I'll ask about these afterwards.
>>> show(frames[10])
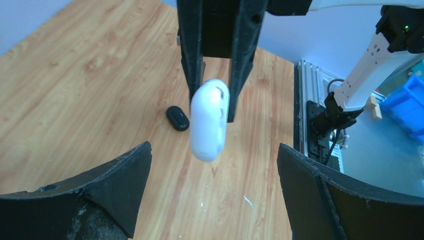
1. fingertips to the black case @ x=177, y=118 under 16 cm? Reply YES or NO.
NO
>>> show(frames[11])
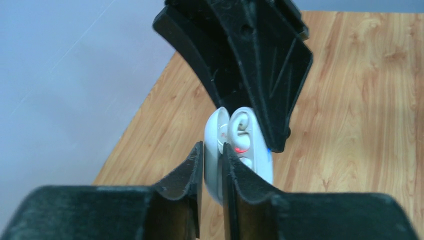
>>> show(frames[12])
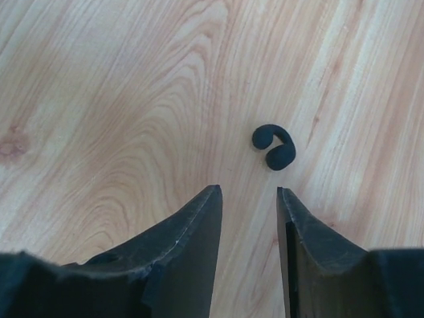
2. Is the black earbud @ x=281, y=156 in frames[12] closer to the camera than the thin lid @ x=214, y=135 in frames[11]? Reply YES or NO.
NO
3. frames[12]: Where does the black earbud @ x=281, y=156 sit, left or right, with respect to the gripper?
right
